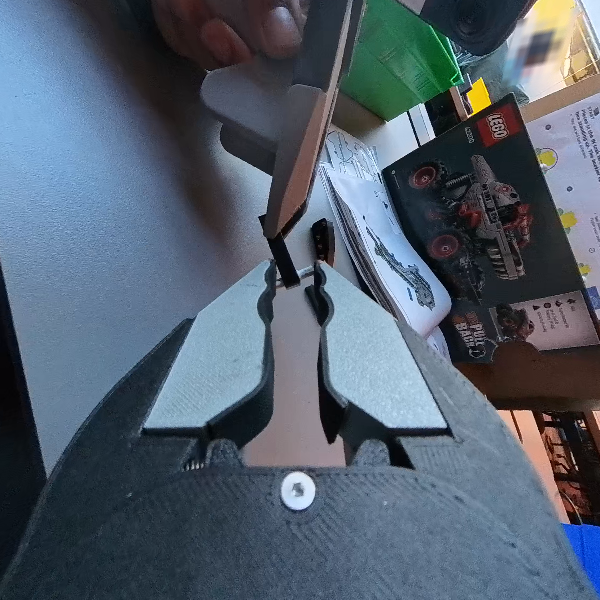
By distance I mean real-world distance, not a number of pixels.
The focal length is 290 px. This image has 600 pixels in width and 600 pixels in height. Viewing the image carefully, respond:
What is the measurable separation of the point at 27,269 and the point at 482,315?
1.267 ft

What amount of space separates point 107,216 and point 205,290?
5.3 cm

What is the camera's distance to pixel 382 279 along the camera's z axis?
252 millimetres

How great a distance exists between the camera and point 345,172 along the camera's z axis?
0.957 ft

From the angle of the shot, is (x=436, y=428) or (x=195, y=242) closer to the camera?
(x=436, y=428)

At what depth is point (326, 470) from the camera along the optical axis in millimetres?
54

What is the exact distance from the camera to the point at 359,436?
70 millimetres

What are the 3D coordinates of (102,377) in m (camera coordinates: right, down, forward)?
(-0.074, 0.029, 0.109)

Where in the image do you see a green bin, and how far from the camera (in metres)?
(392, 68), 0.319 metres

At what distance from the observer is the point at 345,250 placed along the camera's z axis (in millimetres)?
257

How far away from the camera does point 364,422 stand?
0.221 feet

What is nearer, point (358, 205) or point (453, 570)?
point (453, 570)

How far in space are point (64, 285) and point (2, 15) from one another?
0.376ft

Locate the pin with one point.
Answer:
(306, 274)

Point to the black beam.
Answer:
(286, 263)

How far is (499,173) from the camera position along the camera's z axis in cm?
29.6

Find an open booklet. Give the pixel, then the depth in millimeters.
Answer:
(381, 244), 288 millimeters

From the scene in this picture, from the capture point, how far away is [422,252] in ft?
1.185

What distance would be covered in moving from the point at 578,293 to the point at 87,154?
0.397 metres

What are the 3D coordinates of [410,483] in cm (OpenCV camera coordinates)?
(1.9, 3.2, 5.2)

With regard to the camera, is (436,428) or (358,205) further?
(358,205)
